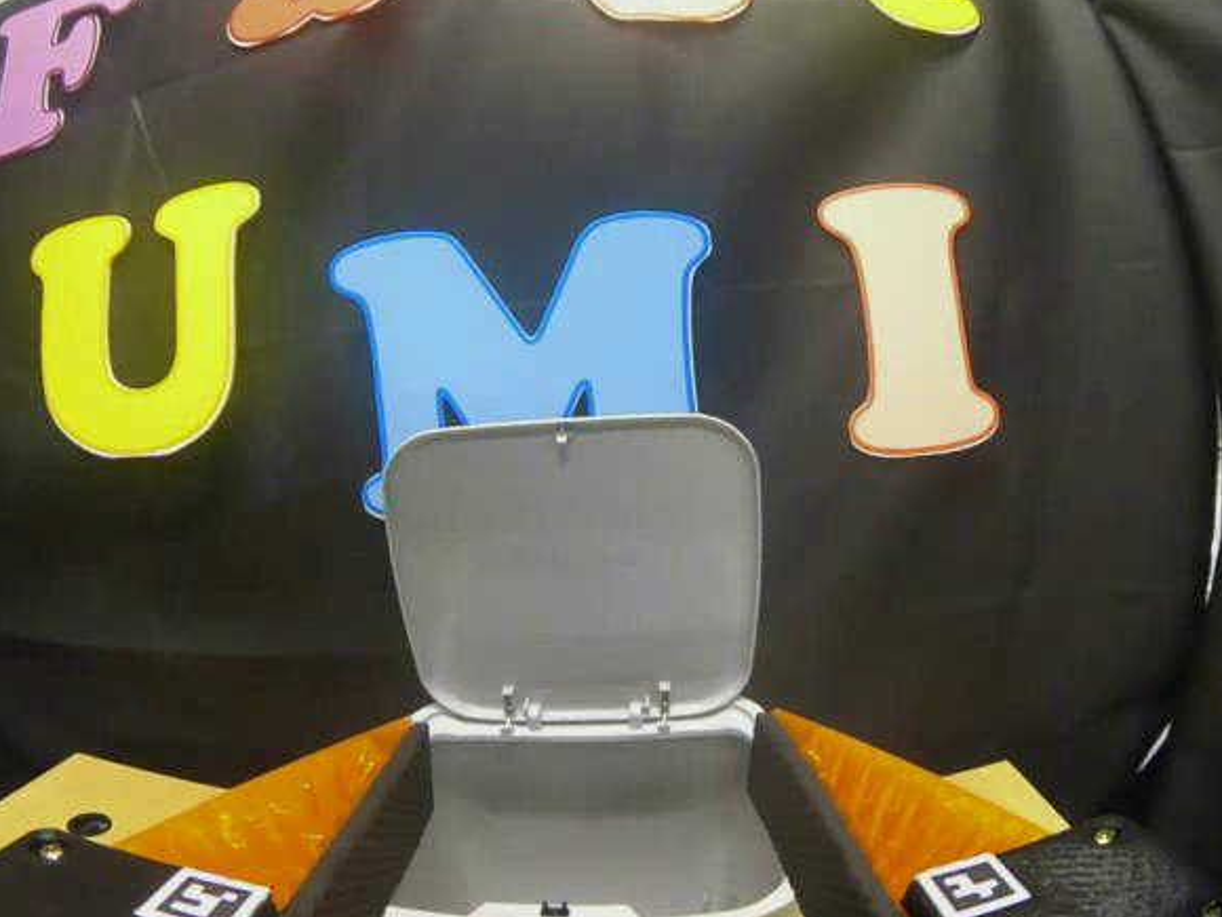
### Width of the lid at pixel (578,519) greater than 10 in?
No

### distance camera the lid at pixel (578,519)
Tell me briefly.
About 13.1 in.

